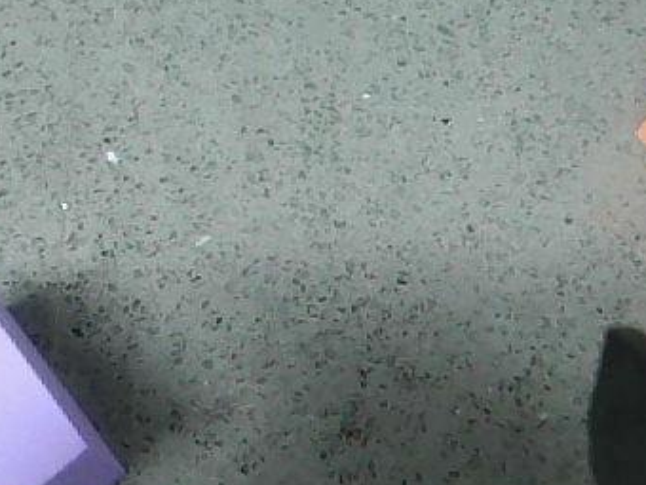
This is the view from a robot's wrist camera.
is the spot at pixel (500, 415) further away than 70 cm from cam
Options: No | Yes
No

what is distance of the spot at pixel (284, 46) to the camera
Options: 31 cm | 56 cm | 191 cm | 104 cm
31 cm

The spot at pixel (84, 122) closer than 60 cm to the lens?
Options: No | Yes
Yes

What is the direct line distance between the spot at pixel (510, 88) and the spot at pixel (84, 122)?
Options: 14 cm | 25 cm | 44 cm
14 cm

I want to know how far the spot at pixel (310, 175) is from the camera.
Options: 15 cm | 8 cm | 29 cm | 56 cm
29 cm

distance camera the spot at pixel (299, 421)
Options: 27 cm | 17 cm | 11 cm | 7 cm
27 cm

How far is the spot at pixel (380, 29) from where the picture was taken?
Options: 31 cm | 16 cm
31 cm

